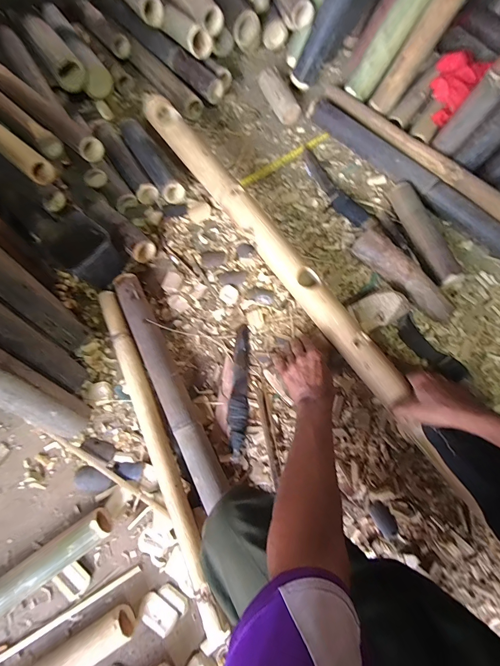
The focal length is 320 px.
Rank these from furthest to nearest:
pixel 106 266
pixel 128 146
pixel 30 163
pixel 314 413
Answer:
pixel 128 146 > pixel 106 266 > pixel 30 163 > pixel 314 413

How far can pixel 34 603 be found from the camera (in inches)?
22.41

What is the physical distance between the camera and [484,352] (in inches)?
26.80

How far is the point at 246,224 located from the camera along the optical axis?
68.2 cm

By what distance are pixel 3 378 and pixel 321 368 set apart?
0.505 metres

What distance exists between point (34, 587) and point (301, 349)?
2.006 ft

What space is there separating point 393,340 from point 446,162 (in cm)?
43.2

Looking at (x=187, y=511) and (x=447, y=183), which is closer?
(x=187, y=511)

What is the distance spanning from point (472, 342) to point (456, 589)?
46.4 centimetres

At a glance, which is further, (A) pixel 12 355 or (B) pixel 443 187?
(B) pixel 443 187

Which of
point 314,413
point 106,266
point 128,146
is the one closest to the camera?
point 314,413

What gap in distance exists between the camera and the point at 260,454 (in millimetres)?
627

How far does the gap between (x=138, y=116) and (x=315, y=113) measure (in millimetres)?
476

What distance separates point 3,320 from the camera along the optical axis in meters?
0.513

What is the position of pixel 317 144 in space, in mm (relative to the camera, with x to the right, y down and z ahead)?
(179, -503, 852)

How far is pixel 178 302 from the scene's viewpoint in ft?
2.383

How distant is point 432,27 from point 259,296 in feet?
2.272

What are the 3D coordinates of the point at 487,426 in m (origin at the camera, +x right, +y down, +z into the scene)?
(0.326, 0.129, 0.439)

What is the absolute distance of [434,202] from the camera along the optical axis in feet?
2.470

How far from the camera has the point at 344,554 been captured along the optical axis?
1.040ft

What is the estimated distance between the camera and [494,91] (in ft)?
2.178

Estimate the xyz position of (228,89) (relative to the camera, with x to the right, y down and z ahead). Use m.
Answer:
(-0.059, -0.675, 0.883)

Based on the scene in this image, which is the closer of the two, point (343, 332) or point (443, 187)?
point (343, 332)
